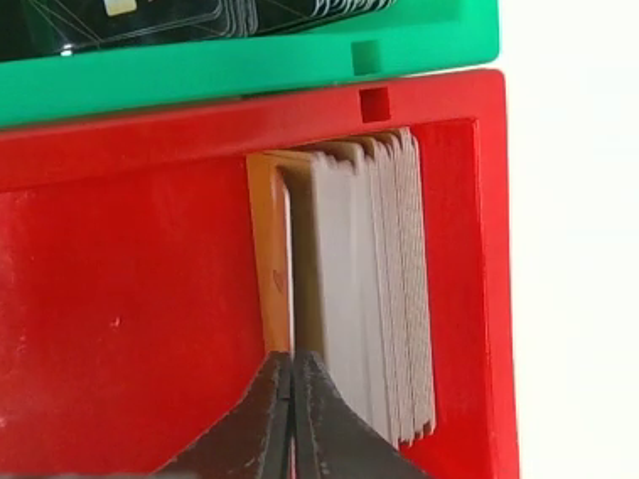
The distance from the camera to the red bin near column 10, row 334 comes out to 192 millimeters.
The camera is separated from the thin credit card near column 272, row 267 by 197 millimeters.
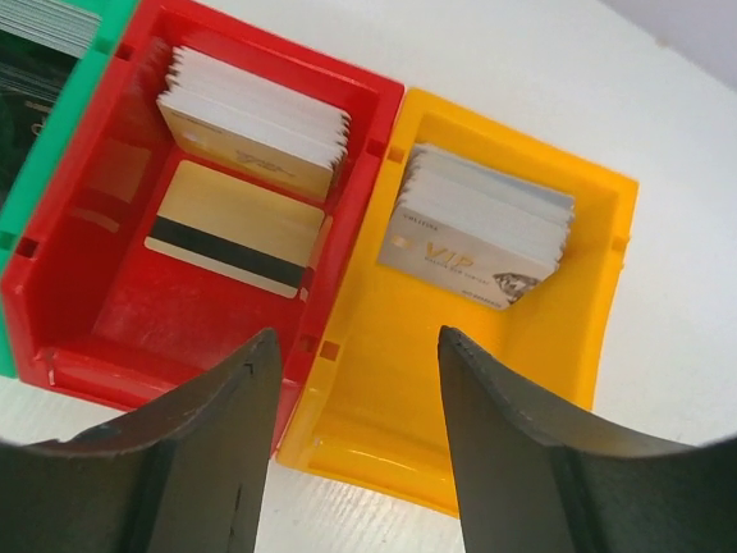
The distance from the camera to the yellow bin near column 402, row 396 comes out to 275 millimeters.
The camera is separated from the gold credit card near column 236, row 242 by 274 millimeters.
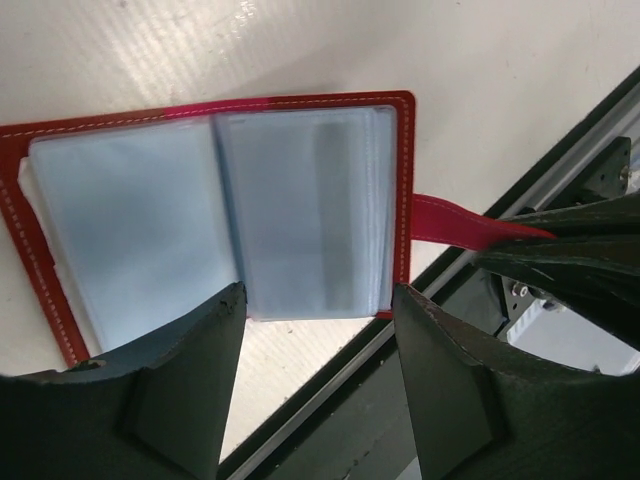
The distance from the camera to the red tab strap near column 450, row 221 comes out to 159 millimeters.
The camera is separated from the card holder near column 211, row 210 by 161 millimeters.
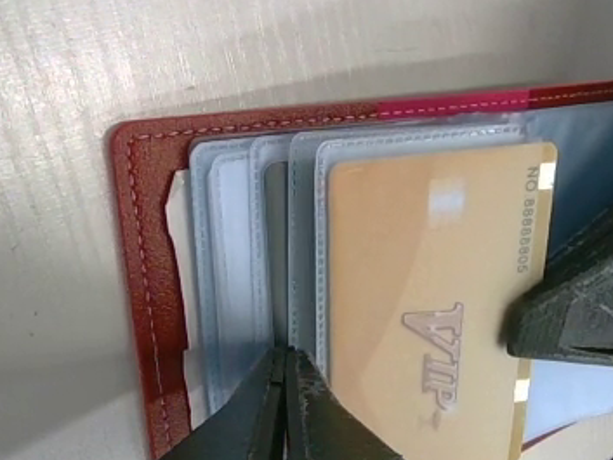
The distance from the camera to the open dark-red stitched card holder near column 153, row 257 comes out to 136 millimeters.
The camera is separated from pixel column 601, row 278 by 155 millimeters.
